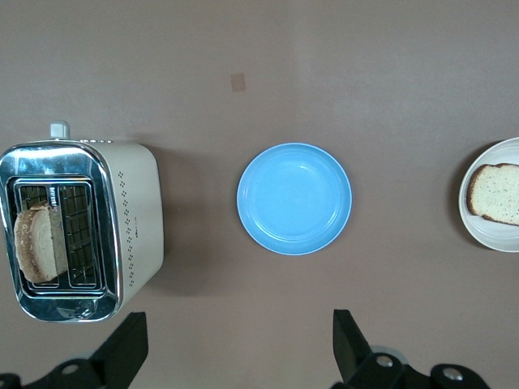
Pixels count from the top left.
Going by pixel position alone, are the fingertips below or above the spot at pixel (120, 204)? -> below
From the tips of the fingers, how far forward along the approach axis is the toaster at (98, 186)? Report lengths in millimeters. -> 239
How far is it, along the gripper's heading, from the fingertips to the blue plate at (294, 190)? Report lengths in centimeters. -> 40.0
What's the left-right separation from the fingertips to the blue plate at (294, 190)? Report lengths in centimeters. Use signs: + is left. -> -6.8
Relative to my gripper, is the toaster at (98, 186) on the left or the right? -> left
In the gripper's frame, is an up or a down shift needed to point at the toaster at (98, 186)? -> up
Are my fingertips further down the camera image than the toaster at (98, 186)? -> yes
